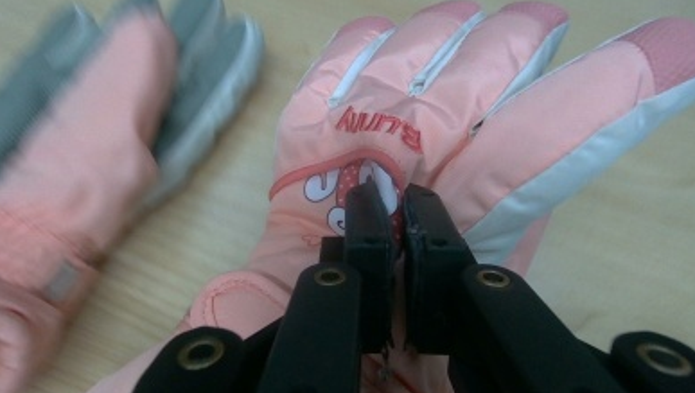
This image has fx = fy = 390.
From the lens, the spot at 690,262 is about 194 mm away.
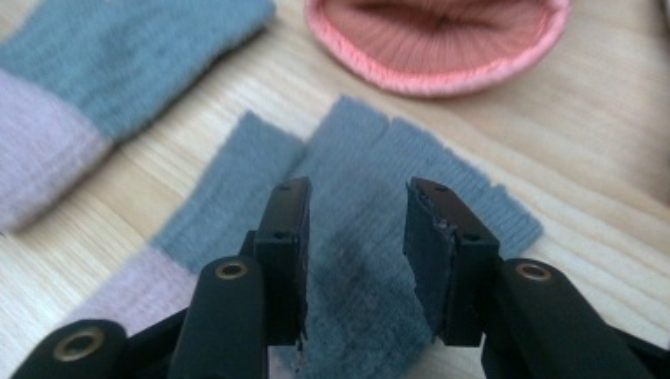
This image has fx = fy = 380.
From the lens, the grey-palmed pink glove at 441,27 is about 158 mm away.
